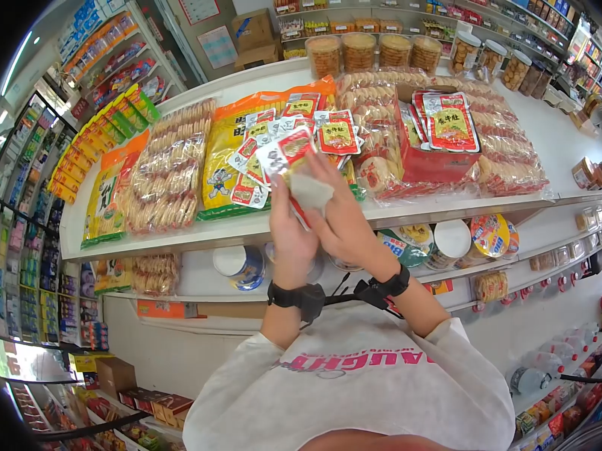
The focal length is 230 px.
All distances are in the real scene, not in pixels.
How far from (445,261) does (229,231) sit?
1.744 feet

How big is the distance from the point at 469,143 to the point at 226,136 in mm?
567

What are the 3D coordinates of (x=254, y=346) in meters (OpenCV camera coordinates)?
(-0.086, 0.215, 0.367)

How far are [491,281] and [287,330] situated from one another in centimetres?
107.9

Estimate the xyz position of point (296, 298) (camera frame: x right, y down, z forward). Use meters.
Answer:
(-0.009, 0.117, 0.357)

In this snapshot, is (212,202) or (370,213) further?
(212,202)

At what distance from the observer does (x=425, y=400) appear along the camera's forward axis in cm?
17.1

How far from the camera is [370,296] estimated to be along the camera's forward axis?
0.384 metres

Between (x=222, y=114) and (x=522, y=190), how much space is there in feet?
2.889

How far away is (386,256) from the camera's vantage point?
35.9 centimetres

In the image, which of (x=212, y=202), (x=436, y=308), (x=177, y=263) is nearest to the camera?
(x=436, y=308)

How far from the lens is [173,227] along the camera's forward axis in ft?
1.677

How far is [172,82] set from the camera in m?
1.864

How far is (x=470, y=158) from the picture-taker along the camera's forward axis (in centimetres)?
30.1

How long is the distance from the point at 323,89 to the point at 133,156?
72.1 centimetres

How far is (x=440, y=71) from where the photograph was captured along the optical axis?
24.55 inches

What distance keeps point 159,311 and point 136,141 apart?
83.3 cm

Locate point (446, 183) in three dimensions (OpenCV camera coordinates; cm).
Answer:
(31.1, -9.4, 42.1)

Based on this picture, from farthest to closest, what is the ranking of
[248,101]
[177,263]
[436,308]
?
[177,263], [248,101], [436,308]

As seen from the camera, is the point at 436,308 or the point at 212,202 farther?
the point at 212,202

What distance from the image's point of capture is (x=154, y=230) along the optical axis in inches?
20.48

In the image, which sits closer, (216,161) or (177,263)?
(216,161)

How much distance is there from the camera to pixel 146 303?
3.233 ft
